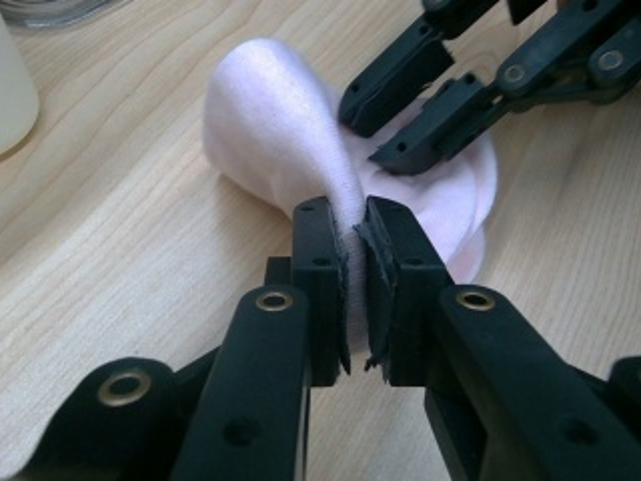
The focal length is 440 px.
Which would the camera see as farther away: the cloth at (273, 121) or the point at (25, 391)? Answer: The point at (25, 391) is deeper.
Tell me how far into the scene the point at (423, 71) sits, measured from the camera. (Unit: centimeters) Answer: Close to 14.6 cm.
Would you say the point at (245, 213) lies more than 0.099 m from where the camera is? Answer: yes
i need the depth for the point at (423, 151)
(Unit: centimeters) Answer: It's about 13.7 cm away.
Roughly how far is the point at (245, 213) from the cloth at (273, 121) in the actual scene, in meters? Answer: Close to 0.065 m.
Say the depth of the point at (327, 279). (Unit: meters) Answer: It's 0.075 m away.
